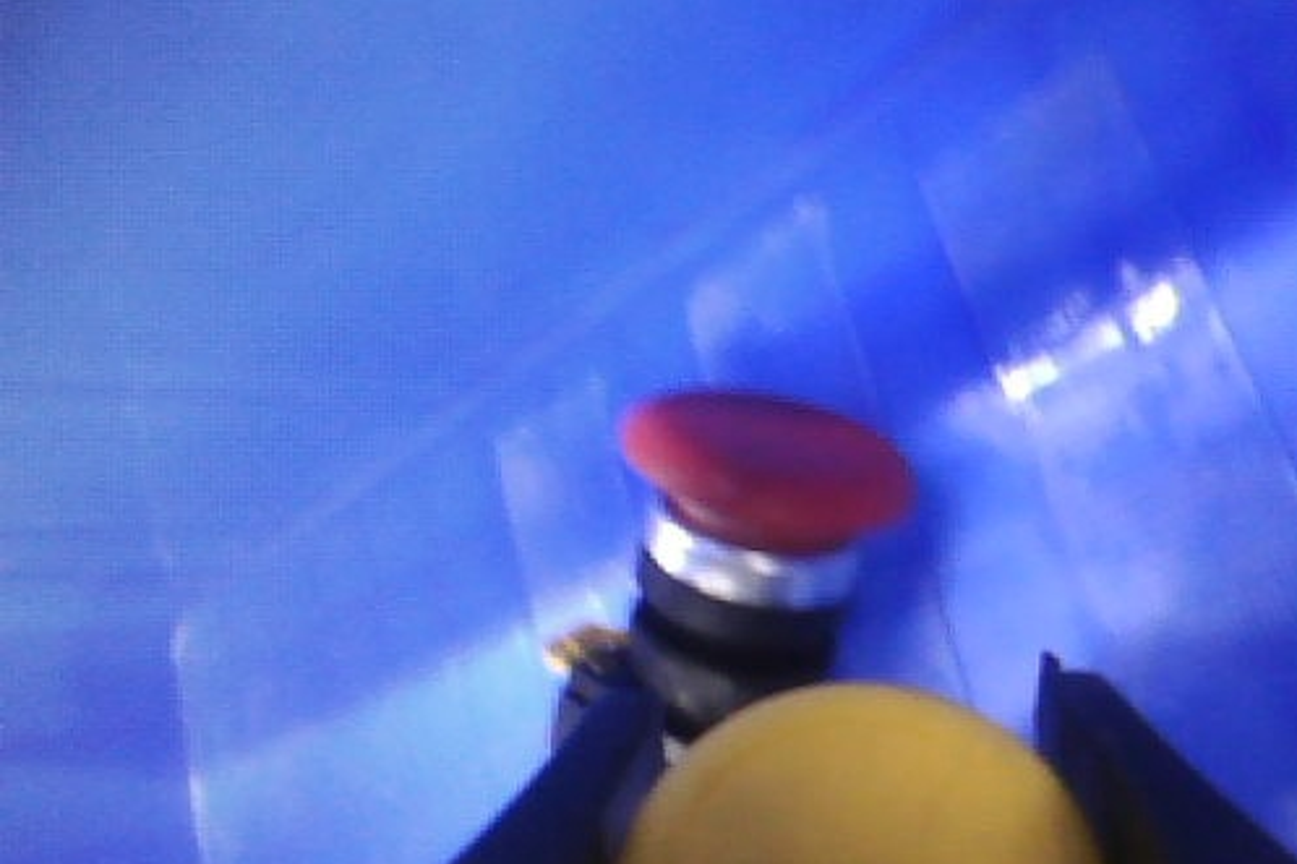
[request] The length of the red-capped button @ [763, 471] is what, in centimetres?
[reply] 3.8 centimeters.
